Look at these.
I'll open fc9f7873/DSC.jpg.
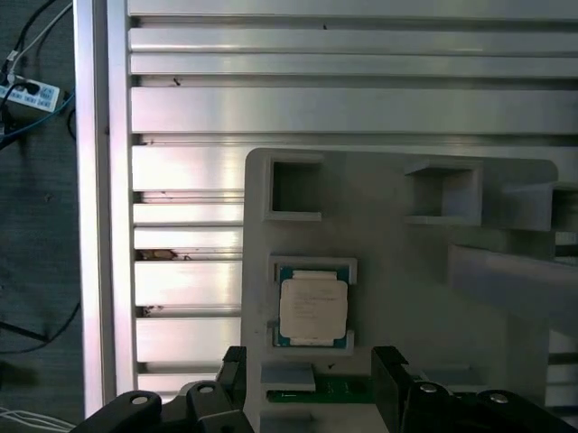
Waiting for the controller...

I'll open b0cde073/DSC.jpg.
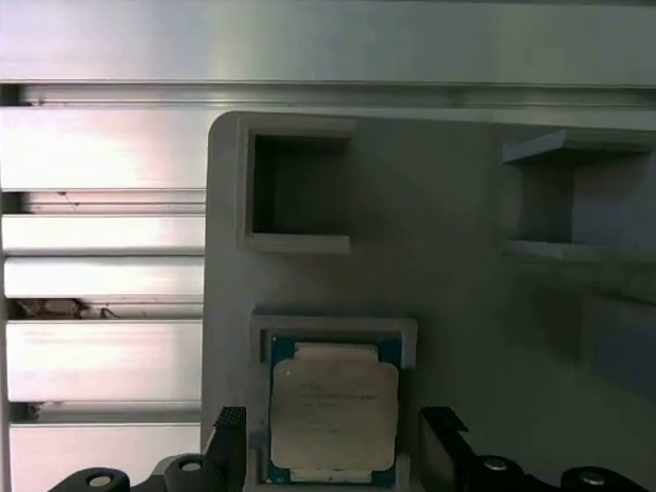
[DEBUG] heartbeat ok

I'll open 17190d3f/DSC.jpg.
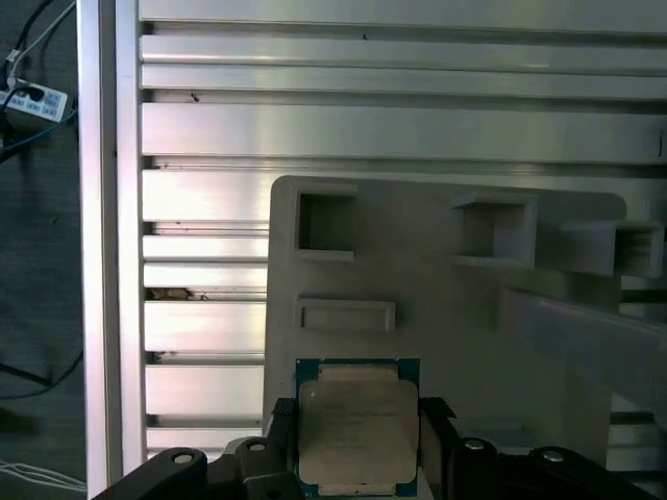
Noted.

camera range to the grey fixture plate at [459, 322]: 25 centimetres
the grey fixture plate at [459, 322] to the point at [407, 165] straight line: 10 centimetres
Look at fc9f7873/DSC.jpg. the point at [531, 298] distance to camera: 17 centimetres
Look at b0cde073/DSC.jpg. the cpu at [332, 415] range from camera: 17 centimetres
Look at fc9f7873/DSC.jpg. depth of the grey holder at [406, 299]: 25 centimetres
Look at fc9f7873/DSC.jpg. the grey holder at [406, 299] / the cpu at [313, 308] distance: 7 centimetres
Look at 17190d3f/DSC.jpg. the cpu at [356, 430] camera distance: 14 centimetres
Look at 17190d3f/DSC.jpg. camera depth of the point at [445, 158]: 25 centimetres
